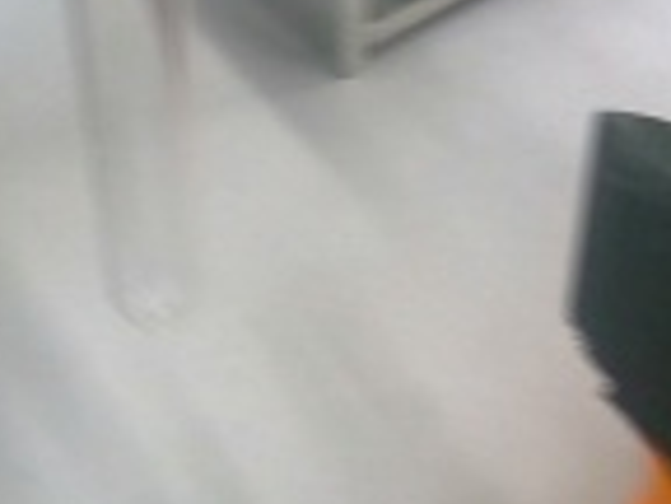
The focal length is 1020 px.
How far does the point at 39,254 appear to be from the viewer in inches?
8.93

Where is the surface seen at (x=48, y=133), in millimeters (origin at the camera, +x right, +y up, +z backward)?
(-74, 30, -251)

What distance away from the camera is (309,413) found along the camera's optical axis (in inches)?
7.96

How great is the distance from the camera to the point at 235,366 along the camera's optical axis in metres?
0.21

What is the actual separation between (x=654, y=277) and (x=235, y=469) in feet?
0.38

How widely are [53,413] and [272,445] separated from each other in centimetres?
4.5

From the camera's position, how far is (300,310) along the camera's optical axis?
21.8cm

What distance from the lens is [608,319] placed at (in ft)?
0.34

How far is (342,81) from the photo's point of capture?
0.26m

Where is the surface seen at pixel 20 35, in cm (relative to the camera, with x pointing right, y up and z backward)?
(-8.9, 6.2, -27.6)

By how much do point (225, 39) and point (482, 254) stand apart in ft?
0.32

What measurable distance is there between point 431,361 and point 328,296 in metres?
0.03

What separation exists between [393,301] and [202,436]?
50 millimetres

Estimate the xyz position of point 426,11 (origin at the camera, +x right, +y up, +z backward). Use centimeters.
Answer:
(2.3, 6.2, -26.4)

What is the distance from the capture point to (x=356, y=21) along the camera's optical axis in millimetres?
251

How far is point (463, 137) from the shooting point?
0.25 metres

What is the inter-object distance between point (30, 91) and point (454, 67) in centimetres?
11.2

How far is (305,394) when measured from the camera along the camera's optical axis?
205mm
